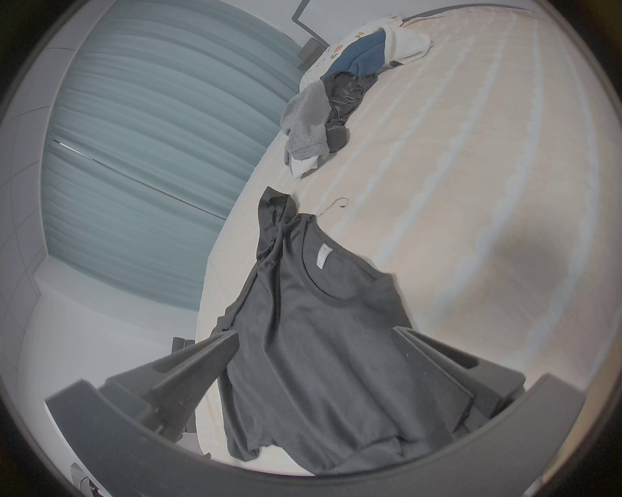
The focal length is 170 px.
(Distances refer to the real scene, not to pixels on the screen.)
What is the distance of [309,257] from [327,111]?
31.6 centimetres

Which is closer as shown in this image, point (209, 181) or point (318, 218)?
point (318, 218)

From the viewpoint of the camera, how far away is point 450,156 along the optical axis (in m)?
0.130

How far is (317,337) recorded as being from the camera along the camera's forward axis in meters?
0.184

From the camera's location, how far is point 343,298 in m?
0.179

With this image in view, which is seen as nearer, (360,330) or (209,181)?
(360,330)

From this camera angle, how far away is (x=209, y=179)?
127.3 centimetres

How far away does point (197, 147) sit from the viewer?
3.562 ft

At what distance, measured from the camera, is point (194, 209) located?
1.369m

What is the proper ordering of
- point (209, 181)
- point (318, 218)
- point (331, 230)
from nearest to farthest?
point (331, 230) < point (318, 218) < point (209, 181)

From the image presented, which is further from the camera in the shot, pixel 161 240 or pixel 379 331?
pixel 161 240

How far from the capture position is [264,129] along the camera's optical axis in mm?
1195

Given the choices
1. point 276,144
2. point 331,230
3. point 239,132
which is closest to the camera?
point 331,230

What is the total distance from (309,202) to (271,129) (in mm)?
1330

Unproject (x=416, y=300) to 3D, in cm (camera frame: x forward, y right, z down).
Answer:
(12.3, 8.9, 4.3)

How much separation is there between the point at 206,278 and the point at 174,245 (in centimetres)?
82.3

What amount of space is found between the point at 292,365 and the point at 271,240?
0.228 metres

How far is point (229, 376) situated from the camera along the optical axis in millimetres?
315

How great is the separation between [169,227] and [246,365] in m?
1.738

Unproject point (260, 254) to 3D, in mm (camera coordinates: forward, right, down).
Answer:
(348, -107, 13)

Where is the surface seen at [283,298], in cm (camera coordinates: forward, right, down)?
(26.2, -4.4, 8.1)

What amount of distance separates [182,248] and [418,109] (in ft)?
6.801

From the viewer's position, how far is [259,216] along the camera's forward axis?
33.7cm
